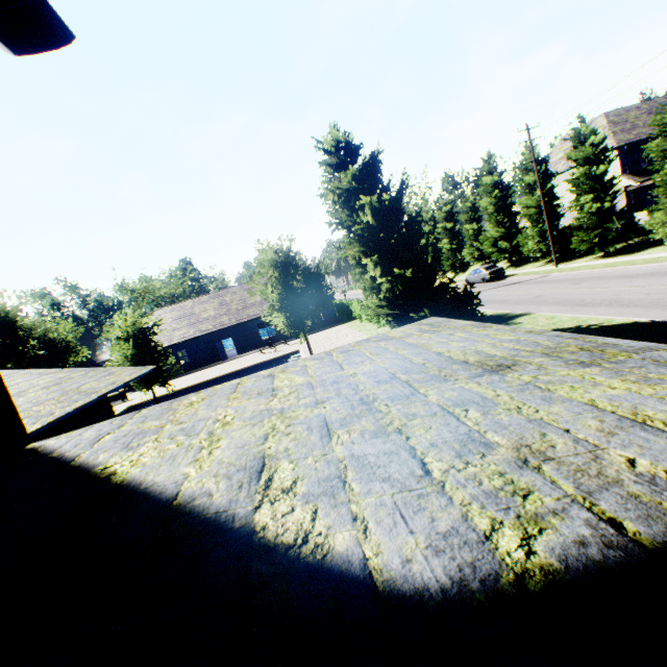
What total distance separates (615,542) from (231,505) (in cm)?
128

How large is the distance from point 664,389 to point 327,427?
6.83 feet

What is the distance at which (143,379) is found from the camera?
17.3 m

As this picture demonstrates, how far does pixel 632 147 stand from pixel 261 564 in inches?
1696

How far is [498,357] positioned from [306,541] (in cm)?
282

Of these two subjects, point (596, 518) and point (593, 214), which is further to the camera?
point (593, 214)

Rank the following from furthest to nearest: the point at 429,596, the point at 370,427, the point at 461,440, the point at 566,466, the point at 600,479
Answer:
the point at 370,427, the point at 461,440, the point at 566,466, the point at 600,479, the point at 429,596

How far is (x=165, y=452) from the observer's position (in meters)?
1.90

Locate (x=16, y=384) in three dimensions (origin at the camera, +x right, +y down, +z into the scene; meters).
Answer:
(-9.34, 1.49, 9.81)

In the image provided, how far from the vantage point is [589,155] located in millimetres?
24797

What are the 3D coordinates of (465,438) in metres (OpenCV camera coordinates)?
(0.67, 0.53, 1.69)

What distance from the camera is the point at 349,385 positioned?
2902 millimetres

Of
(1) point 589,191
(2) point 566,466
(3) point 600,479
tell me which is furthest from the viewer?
(1) point 589,191

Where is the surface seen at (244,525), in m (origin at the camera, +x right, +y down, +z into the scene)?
(-0.32, 0.69, 1.21)

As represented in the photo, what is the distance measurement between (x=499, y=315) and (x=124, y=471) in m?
19.5

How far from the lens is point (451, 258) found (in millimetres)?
47031

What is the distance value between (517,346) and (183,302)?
42.5 meters

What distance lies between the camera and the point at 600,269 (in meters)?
22.1

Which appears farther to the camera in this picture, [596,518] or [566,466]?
[566,466]

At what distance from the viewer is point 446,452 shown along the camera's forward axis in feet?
5.15

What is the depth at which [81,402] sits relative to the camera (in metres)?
8.03

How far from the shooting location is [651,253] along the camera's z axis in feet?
71.9

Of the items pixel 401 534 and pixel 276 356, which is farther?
pixel 276 356
